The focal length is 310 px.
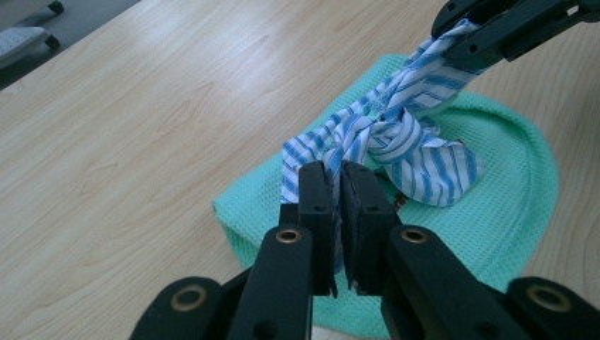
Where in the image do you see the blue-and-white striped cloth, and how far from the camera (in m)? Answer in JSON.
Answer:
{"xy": [396, 140], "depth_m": 0.119}

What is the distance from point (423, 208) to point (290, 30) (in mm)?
202

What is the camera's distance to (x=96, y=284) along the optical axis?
180 millimetres

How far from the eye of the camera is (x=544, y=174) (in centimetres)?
17.2

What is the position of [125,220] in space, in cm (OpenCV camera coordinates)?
(-11.5, 3.3, 20.0)

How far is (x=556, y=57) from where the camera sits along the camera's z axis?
219 mm

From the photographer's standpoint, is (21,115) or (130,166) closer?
(130,166)

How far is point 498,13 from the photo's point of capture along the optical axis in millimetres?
121

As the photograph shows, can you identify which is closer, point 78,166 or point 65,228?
point 65,228

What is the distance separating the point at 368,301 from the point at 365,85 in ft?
0.482

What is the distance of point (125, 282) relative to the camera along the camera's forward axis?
17.8 cm

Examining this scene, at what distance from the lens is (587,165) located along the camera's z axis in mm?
174

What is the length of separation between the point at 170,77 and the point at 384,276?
26.2 centimetres

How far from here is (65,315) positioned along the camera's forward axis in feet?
0.567

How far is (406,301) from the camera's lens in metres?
0.065

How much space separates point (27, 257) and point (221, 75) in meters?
0.186

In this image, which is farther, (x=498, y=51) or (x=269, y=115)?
(x=269, y=115)

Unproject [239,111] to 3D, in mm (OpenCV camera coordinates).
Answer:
(-47, -45, 237)
